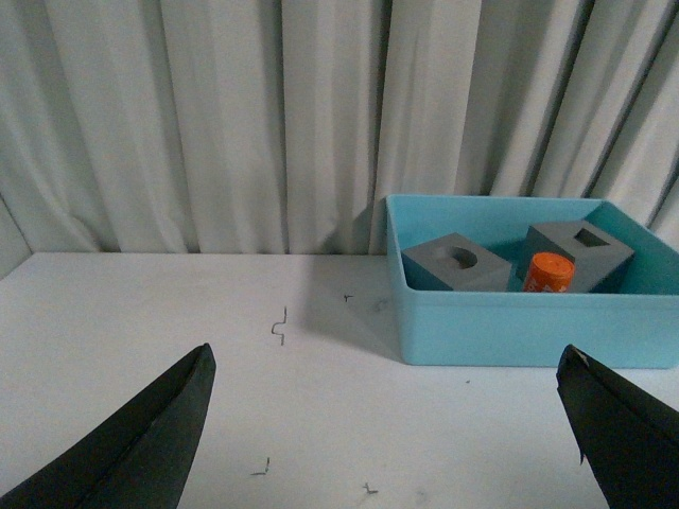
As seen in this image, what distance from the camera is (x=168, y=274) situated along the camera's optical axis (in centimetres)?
60.0

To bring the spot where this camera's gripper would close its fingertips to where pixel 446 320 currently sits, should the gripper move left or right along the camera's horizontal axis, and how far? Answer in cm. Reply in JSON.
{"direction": "right", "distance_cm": 9.6}

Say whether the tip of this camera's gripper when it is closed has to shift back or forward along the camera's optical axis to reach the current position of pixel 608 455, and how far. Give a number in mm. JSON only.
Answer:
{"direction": "back", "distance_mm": 18}

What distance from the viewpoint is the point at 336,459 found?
363 millimetres

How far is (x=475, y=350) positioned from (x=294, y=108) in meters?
0.348

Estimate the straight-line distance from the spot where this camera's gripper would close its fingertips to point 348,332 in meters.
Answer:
0.406

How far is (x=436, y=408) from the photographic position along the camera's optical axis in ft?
1.348

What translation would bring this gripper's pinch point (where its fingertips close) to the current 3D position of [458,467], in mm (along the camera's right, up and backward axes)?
(93, -155, -258)

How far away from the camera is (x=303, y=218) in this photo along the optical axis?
0.611 meters

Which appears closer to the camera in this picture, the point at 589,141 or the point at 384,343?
the point at 384,343

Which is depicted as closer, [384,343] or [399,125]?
[384,343]

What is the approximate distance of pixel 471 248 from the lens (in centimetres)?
49.8

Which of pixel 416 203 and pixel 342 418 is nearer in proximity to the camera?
pixel 342 418

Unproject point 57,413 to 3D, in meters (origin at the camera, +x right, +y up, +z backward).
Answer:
(-0.269, -0.145, -0.401)

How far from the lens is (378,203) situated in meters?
0.594

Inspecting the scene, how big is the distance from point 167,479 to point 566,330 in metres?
0.433

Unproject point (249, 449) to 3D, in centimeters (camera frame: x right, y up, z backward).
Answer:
(-7.8, -16.5, -37.0)

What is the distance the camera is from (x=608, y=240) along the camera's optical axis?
1.745 ft

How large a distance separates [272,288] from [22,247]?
389 mm

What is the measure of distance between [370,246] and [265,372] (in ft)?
0.892

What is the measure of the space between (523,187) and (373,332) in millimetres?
313

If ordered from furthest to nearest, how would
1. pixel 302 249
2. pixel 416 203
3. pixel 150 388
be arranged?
pixel 302 249, pixel 416 203, pixel 150 388

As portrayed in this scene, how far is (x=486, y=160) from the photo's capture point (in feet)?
1.923

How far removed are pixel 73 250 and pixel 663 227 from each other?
0.888m

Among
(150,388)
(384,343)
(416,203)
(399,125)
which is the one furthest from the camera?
(416,203)

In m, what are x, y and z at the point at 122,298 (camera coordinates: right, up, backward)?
(-0.283, -0.049, -0.551)

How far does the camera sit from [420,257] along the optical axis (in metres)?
0.484
